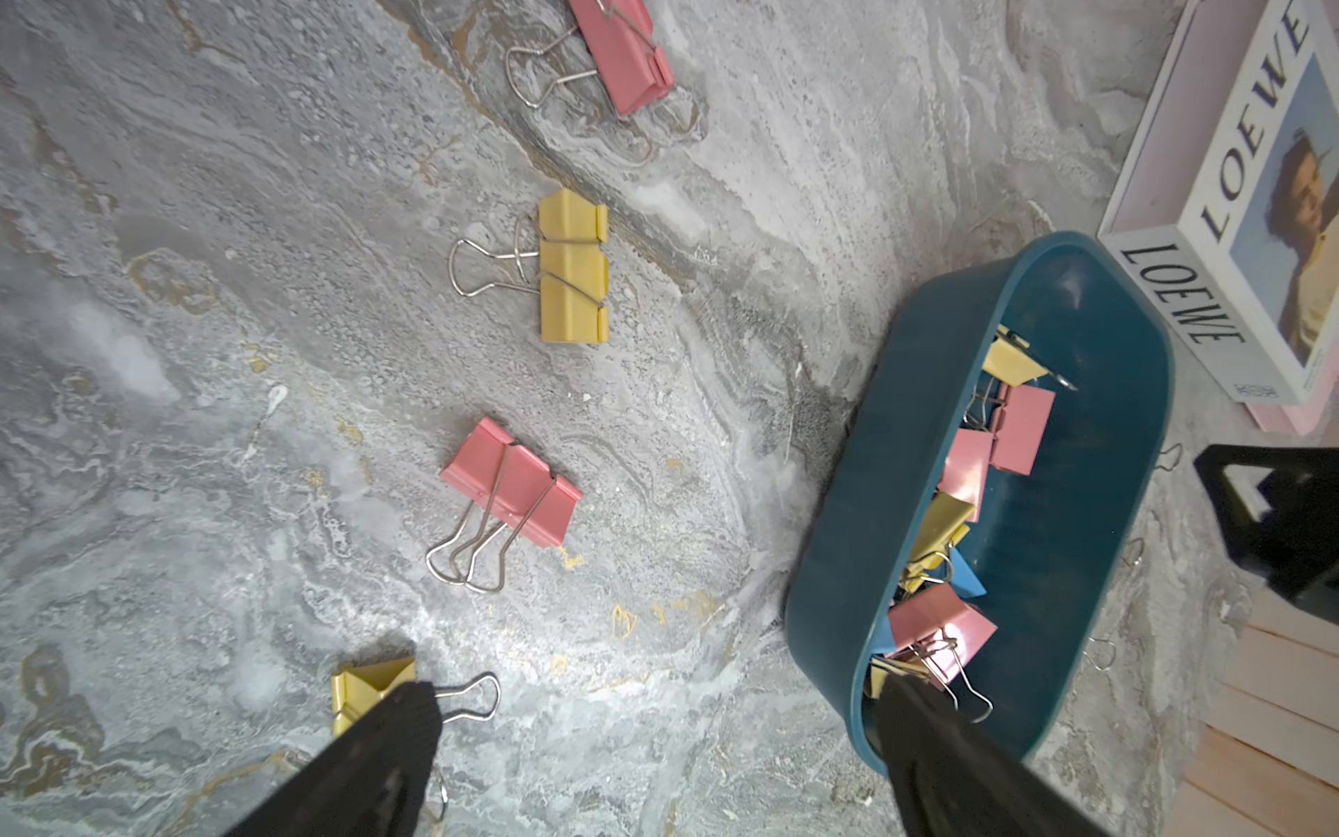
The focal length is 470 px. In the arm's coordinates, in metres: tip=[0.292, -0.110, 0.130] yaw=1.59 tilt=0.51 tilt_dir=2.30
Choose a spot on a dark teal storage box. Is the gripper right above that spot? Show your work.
Dark teal storage box: at (1043, 542)
Spot straight below the gripper: (560, 533)
Offset right in the image ≈ 0.283 m
Offset up in the image ≈ -0.039 m
Image right, in the arm's axes = (cos(yaw), sin(yaw)) = (cos(1.59), sin(1.59)) = (-0.019, 1.000)
Image up, in the arm's axes = (-sin(yaw), cos(yaw)) = (-1.000, -0.019)
Move = offset right · image right + offset up · image up = 0.283 · (-0.019, 1.000) + (-0.039) · (-1.000, -0.019) = (0.034, 0.284) m
Target = tip + move = (0.292, -0.110) + (0.034, 0.284) = (0.326, 0.174) m
Length of the move = √(0.034² + 0.284²) = 0.286 m
Lined up (within 0.02 m)? 0.286 ≥ 0.02, so no
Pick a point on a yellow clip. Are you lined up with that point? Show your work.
Yellow clip: at (574, 219)
Spot straight below the gripper: (560, 533)
Offset right in the image ≈ 0.007 m
Offset up in the image ≈ 0.109 m
Image right, in the arm's axes = (cos(yaw), sin(yaw)) = (cos(1.59), sin(1.59)) = (-0.019, 1.000)
Image up, in the arm's axes = (-sin(yaw), cos(yaw)) = (-1.000, -0.019)
Move = offset right · image right + offset up · image up = 0.007 · (-0.019, 1.000) + 0.109 · (-1.000, -0.019) = (-0.109, 0.005) m
Target = tip + move = (0.292, -0.110) + (-0.109, 0.005) = (0.183, -0.105) m
Length of the move = √((-0.109)² + 0.005²) = 0.109 m
Lined up (within 0.02 m)? 0.109 ≥ 0.02, so no
